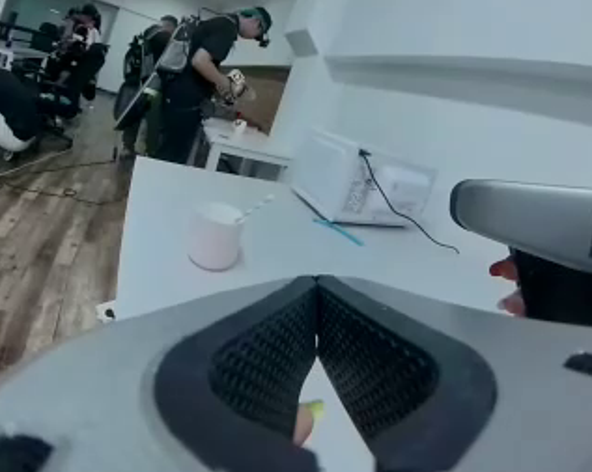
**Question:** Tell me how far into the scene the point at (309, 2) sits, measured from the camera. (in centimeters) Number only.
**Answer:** 152.4

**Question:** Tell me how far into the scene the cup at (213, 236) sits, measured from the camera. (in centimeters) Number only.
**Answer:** 44.8

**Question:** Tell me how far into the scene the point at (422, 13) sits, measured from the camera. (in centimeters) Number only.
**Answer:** 99.6

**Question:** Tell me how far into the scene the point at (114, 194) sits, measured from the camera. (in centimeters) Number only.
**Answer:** 201.9

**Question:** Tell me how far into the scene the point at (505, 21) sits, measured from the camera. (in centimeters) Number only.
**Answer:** 69.7

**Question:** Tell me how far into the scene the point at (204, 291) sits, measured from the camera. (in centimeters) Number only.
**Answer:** 42.8

